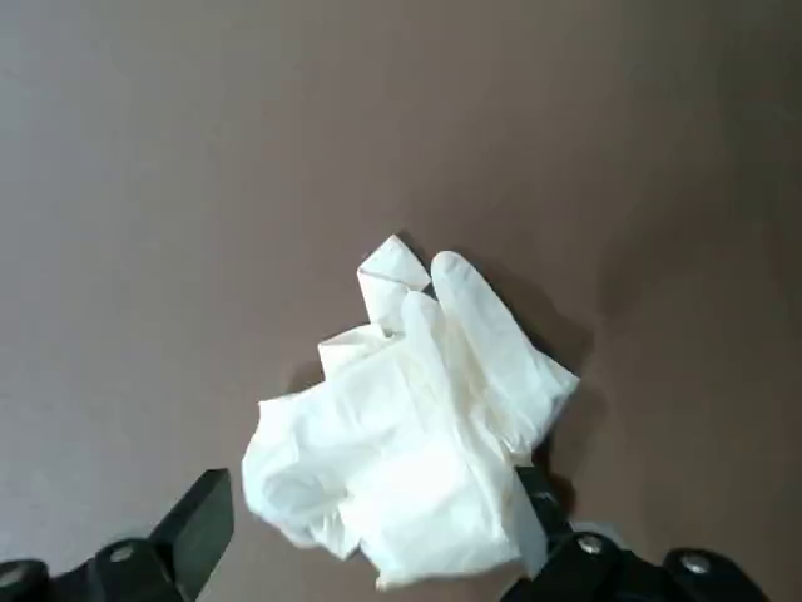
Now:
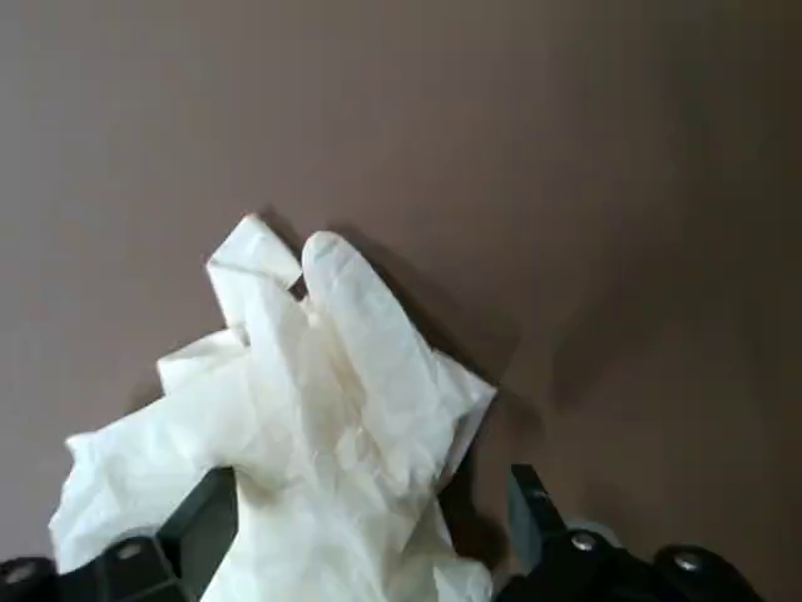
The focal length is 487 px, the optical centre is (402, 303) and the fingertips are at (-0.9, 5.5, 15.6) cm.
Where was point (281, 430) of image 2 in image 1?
[425, 402]
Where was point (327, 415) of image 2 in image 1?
[464, 391]
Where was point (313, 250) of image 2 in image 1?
[442, 265]
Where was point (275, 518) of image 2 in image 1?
[422, 467]
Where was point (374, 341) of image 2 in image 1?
[491, 338]
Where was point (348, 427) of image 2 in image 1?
[479, 400]
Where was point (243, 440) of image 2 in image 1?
[400, 409]
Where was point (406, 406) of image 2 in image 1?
[516, 388]
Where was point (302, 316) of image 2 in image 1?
[443, 318]
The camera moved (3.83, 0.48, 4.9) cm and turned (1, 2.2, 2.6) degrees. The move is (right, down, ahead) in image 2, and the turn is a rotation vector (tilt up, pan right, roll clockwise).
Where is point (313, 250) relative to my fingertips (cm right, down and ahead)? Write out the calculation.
In image 1: (442, 265)
Lens distortion: small
With the camera's turn undone = (442, 265) rotated by (-1, -2.2, -2.6) degrees = (422, 272)
Shift in x = 422 - 313 = 109 px
Pixels from centre = 422 - 402 = 20 px
Depth = (focal length * move right - pixels from centre * move ahead) / shift = (487 * 3.83 - 20 * 4.9) / 109 = (1865.21 - 98) / 109 = 1767.21 / 109 = 16.2 cm
Right of the camera = (x - centre x) * depth / focal length = (313 - 402) * 16.2 / 487 = -3.0 cm
Down from the camera = (y - centre y) * depth / focal length = (250 - 303) * 16.2 / 487 = -1.8 cm
Offset = (right, down, depth) - fingertips = (-3.0, -1.8, 16.2) - (-0.9, 5.5, 15.6) = (-2.1, -7.3, 0.6) cm
Is that point where the fingertips would close? no
